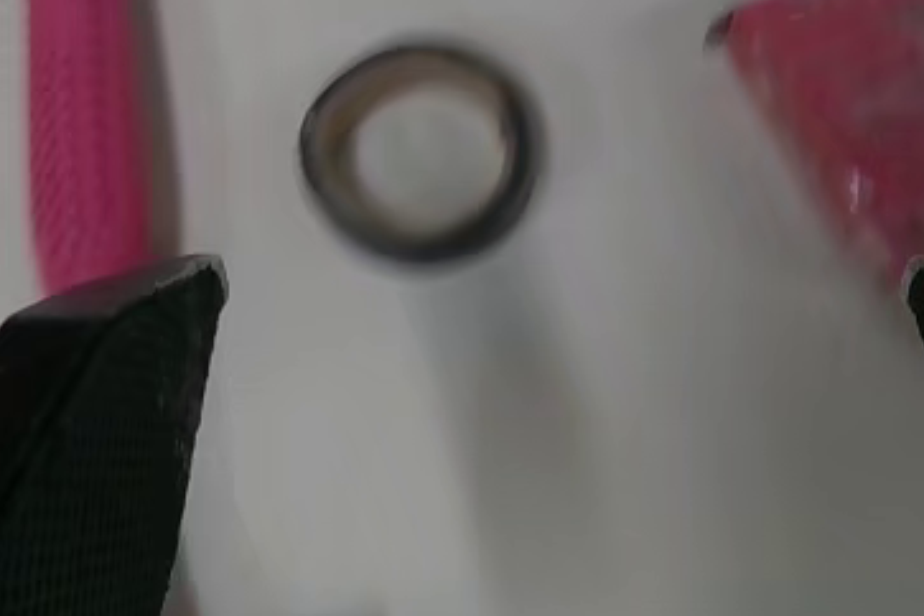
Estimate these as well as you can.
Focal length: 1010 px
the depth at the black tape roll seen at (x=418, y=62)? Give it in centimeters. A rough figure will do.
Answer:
19 cm.
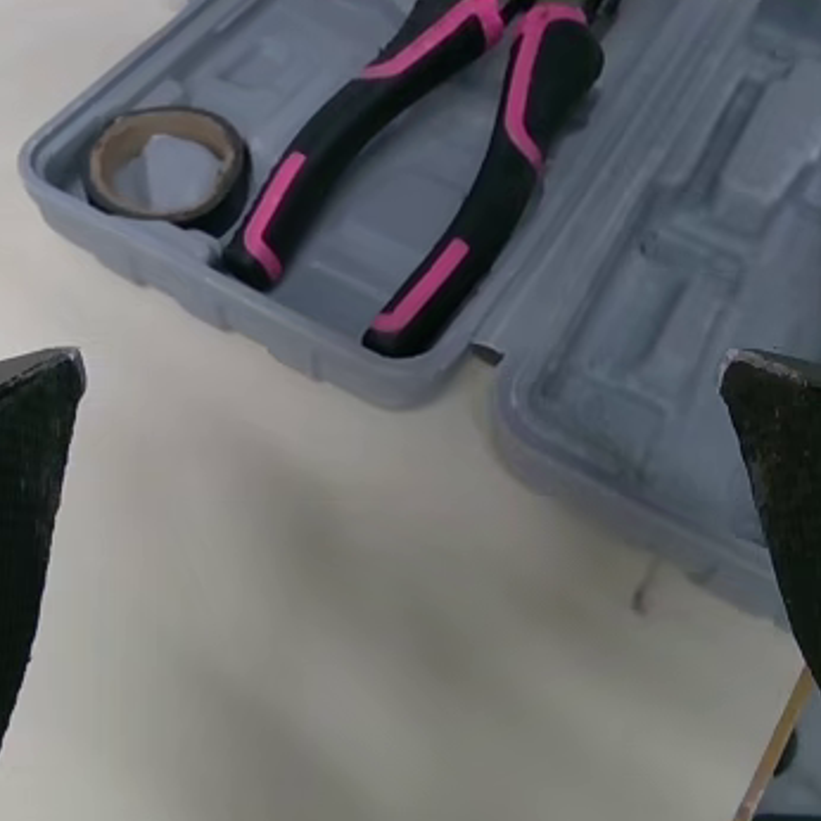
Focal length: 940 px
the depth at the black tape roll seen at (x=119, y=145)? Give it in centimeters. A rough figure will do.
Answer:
24 cm.
